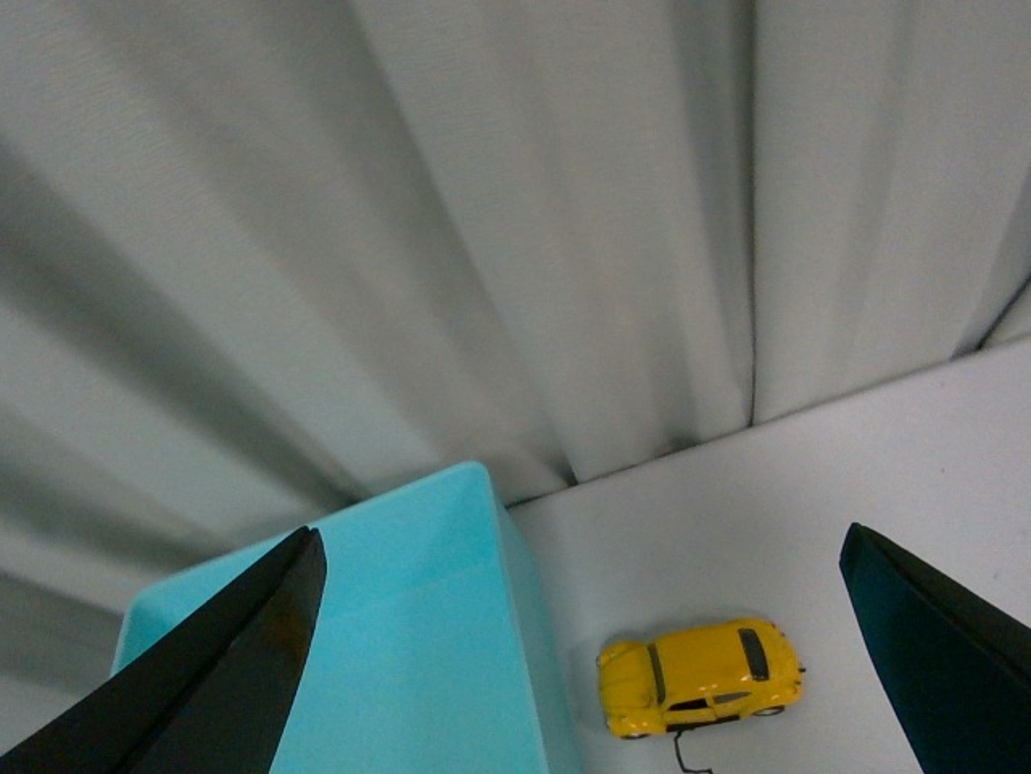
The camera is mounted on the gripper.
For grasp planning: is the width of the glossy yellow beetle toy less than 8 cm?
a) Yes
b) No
a) Yes

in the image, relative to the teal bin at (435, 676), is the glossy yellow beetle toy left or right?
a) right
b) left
a) right

